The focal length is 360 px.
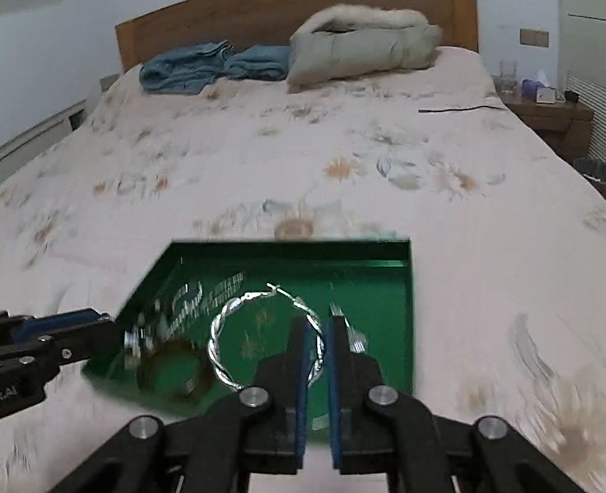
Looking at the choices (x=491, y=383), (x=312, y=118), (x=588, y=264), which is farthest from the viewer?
(x=312, y=118)

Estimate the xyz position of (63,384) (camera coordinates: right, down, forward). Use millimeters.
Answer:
(-259, 151, 301)

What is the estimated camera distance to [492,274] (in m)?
0.345

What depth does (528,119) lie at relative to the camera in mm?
1137

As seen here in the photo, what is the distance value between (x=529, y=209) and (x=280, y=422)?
48.9 cm

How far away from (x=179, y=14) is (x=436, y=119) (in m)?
1.446

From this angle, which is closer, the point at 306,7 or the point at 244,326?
the point at 244,326

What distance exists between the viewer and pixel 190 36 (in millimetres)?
1508

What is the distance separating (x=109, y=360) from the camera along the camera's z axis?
0.316m

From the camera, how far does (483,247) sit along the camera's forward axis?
1.258ft

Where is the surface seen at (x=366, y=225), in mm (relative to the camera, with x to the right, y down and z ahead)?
(82, -27, 459)

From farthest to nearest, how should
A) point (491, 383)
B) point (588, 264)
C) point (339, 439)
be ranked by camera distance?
point (588, 264) > point (491, 383) > point (339, 439)

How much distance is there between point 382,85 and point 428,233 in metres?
0.803

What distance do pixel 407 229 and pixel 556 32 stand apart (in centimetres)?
164.9

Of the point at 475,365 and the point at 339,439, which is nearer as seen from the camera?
the point at 339,439

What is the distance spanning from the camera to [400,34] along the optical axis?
1.011m

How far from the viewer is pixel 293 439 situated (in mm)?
70

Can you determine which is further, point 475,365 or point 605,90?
point 605,90

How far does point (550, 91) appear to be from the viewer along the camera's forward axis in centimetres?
110.5

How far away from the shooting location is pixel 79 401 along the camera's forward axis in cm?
28.5

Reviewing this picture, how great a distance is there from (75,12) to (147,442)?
246.8cm

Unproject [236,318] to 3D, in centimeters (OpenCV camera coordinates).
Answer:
(-6.8, 7.4, 36.0)

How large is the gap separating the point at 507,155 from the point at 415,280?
1.327 ft
